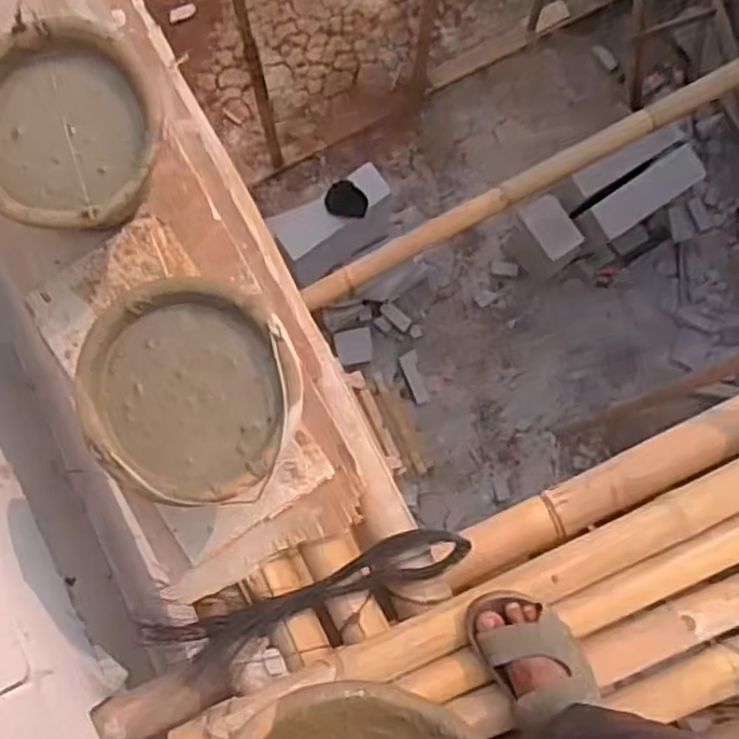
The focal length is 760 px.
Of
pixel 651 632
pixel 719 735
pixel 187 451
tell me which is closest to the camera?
pixel 187 451

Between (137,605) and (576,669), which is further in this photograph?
(137,605)

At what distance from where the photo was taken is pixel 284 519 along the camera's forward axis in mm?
990

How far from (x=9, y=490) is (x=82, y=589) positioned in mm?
241

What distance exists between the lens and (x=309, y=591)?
3.282ft

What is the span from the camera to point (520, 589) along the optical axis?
3.089ft

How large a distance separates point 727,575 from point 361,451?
47.7cm

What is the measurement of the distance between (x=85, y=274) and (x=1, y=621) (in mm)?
469

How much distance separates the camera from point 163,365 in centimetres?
87.6

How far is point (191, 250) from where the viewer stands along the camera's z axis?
42.23 inches

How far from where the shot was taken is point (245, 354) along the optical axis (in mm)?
877

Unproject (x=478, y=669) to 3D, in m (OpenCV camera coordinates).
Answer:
(0.131, 0.367, 0.915)

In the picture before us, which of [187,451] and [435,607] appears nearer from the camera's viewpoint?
[187,451]

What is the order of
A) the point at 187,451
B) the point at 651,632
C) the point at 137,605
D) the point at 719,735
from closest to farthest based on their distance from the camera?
the point at 187,451, the point at 651,632, the point at 719,735, the point at 137,605

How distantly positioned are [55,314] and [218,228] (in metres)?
0.252

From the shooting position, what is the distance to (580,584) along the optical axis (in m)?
0.947

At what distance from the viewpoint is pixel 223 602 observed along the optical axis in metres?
0.978

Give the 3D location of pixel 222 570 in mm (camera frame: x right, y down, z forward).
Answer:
(-196, 267, 975)

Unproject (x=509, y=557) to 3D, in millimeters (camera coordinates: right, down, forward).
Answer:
(191, 266, 1072)

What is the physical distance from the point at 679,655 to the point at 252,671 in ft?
1.734

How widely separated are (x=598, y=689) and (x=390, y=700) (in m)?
0.355

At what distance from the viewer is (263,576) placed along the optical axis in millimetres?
981
